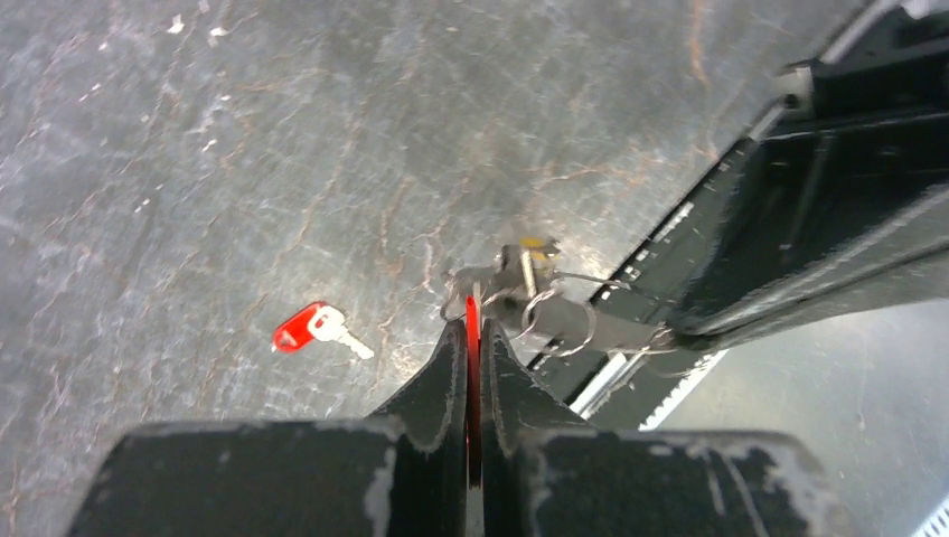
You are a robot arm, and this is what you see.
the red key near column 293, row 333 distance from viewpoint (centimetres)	36
